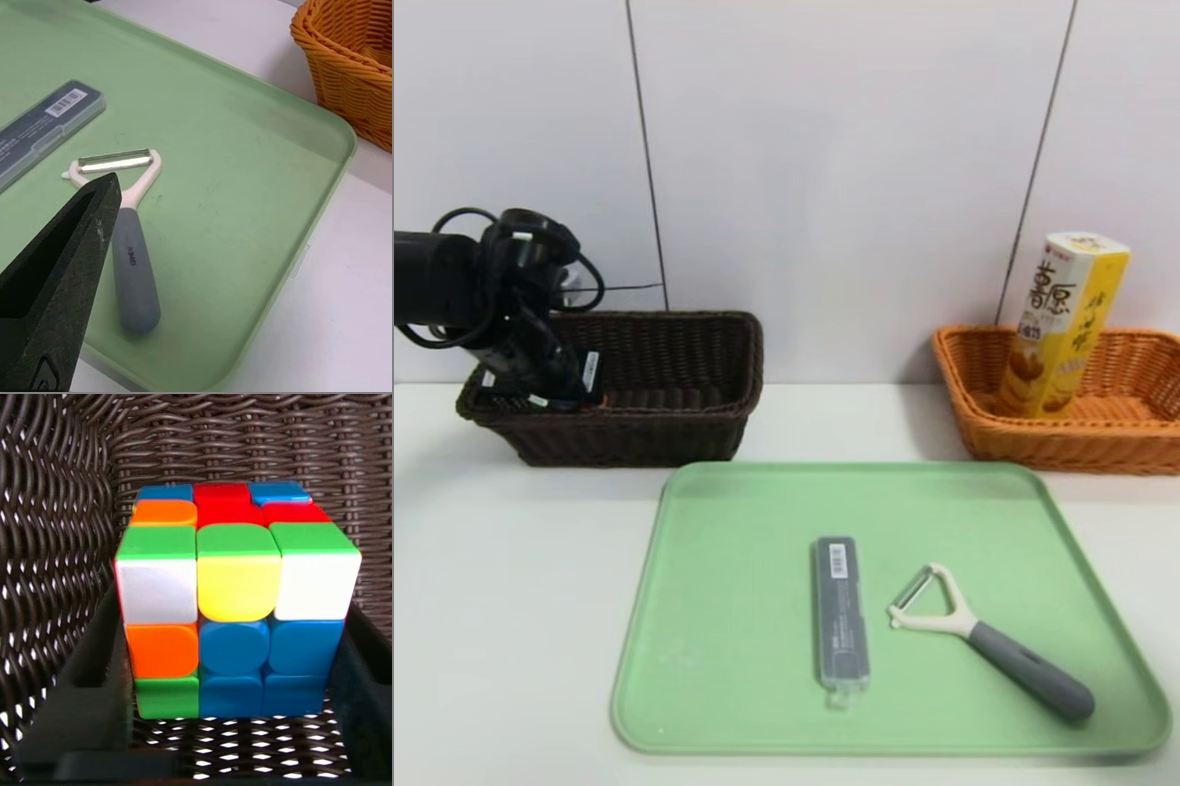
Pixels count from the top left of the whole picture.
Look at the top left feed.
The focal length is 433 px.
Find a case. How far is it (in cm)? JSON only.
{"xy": [30, 139], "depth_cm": 31.0}
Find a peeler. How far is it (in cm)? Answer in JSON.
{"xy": [132, 256], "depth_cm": 25.8}
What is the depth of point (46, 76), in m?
0.373
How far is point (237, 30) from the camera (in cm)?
46.0
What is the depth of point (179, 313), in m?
0.264
